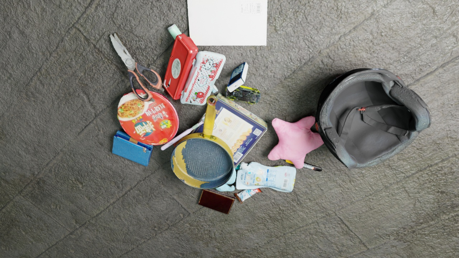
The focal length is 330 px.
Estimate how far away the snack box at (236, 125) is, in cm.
102.2
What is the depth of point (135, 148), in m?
1.104
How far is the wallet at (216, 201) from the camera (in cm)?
119.4
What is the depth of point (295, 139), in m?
0.954
